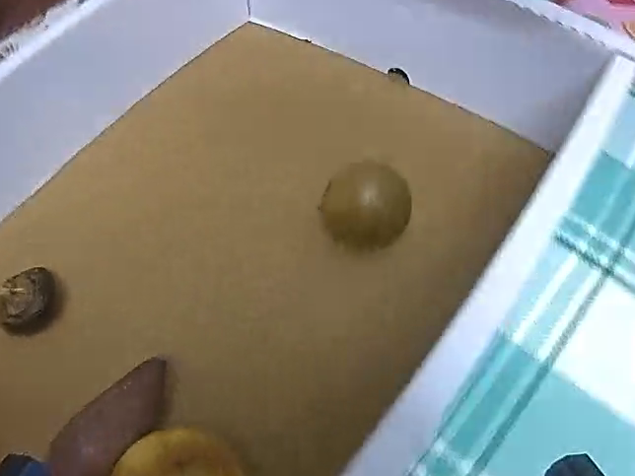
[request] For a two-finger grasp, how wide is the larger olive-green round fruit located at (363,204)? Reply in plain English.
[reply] A grasp on the larger olive-green round fruit located at (363,204) requires a jaw opening of about 5.0 cm.
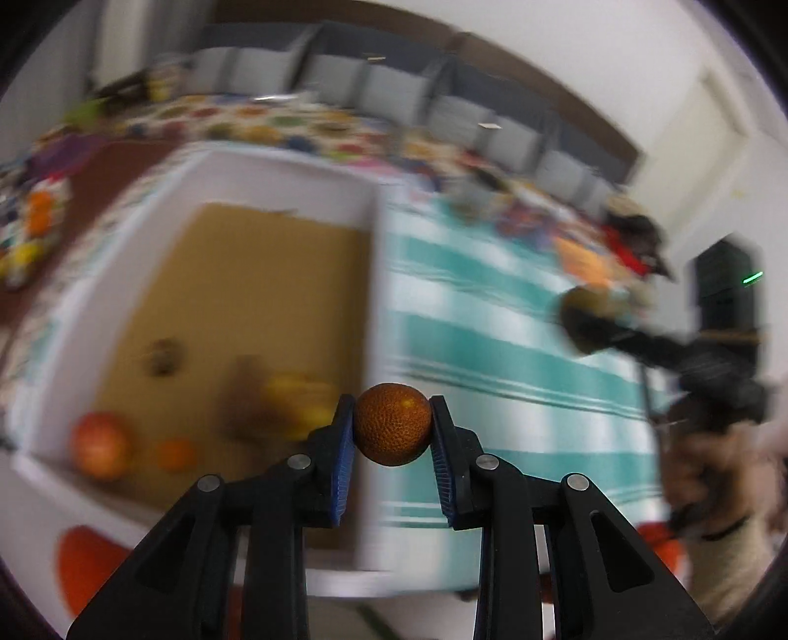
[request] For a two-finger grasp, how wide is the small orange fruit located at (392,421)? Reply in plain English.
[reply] A grasp on the small orange fruit located at (392,421) requires a jaw opening of about 2.9 cm.
